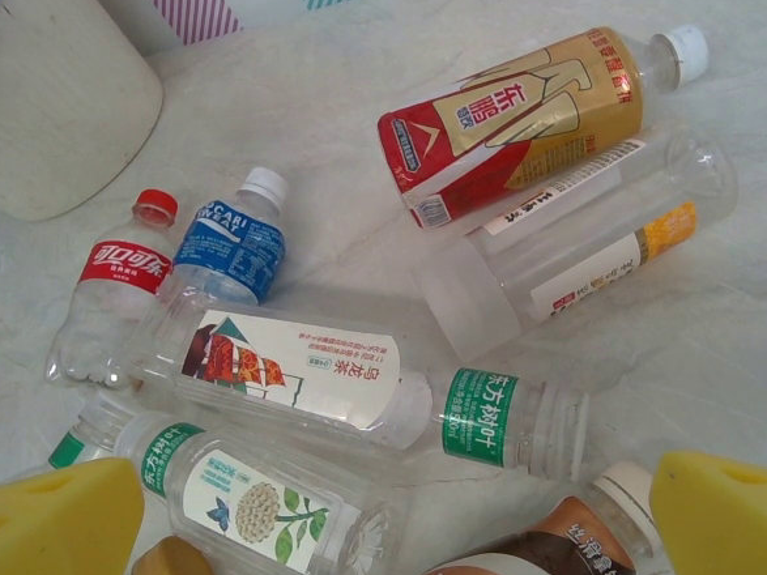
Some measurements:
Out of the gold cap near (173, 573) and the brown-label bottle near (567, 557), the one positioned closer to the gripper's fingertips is the brown-label bottle.
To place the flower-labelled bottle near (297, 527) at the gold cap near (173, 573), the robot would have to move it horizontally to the left in the image.
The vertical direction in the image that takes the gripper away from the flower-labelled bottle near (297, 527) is up.
